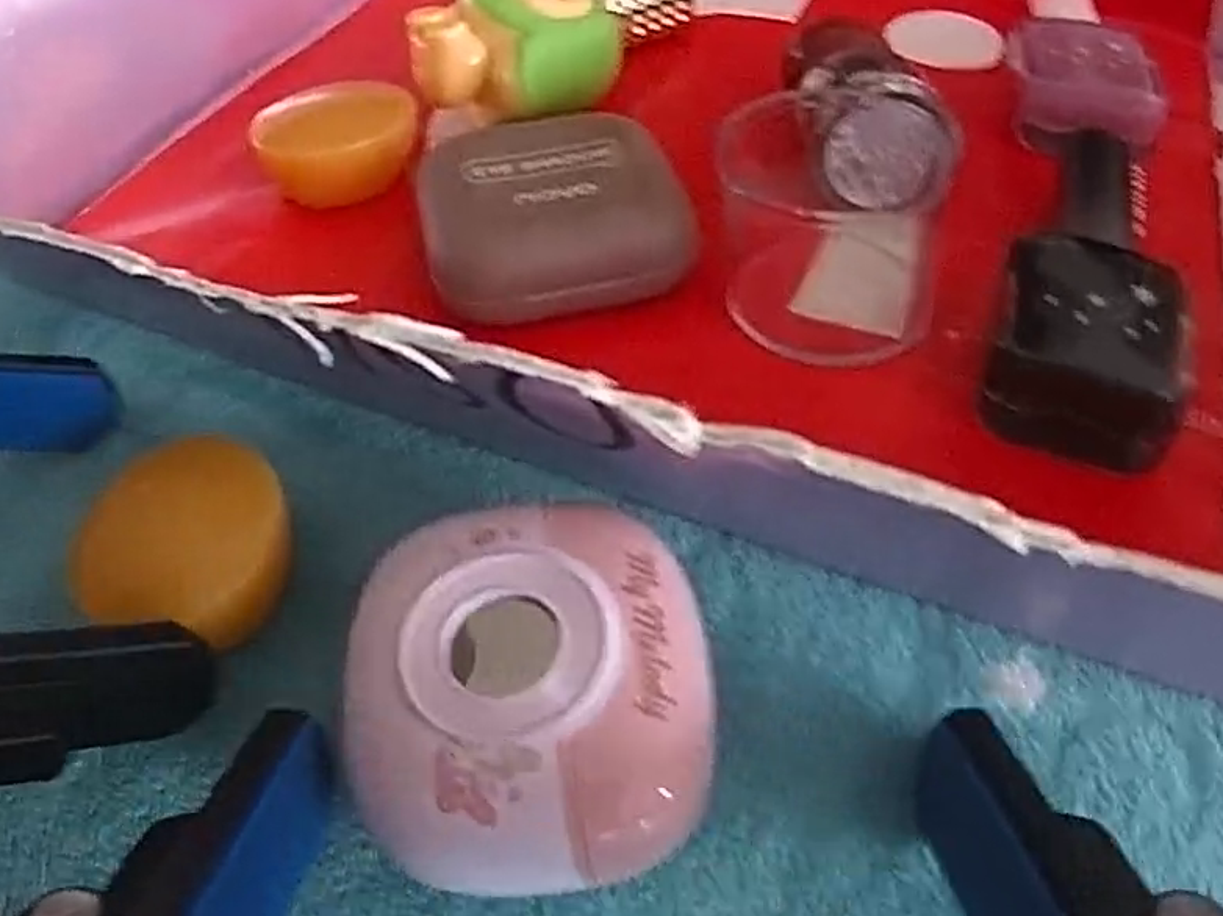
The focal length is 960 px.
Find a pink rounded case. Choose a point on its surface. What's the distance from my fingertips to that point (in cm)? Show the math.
Where the fingertips would meet: pixel (627, 737), depth ~ 12.9 cm
Pink rounded case: pixel (551, 766), depth ~ 10.0 cm
Ahead = object depth - fingertip depth = 10.0 - 12.9 = -2.9 cm
Right of the fingertips ~ -0.8 cm
Down from the fingertips ~ -0.5 cm
Distance = sqrt(ahead**2 + right**2 + down**2) = sqrt((-2.9)**2 + (-0.8)**2 + (-0.5)**2) = 3.0 cm
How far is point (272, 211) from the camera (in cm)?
20.1
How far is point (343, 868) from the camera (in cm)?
11.5
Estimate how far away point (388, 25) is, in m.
0.261
